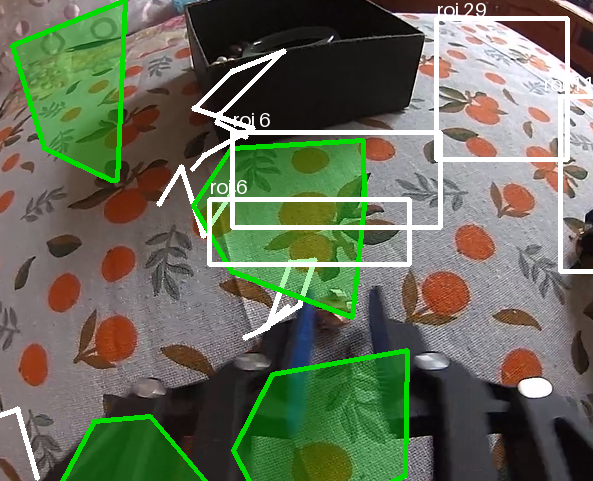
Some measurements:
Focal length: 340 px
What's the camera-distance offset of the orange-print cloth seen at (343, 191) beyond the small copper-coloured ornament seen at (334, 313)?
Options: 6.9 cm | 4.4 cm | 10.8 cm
4.4 cm
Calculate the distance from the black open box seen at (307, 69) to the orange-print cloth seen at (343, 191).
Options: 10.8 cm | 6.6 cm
6.6 cm
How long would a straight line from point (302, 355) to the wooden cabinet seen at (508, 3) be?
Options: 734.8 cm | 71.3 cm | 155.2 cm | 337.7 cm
155.2 cm
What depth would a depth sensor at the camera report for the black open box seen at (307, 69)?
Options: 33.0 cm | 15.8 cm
15.8 cm
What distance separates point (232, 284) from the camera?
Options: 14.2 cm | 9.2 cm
14.2 cm
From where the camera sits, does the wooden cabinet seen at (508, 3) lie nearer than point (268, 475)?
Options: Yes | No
No
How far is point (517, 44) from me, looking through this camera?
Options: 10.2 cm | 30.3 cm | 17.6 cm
30.3 cm
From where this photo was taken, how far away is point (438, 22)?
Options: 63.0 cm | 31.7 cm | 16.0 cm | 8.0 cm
31.7 cm
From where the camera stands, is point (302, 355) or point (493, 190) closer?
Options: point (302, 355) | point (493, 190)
point (302, 355)
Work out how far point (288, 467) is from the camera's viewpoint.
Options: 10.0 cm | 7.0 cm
10.0 cm
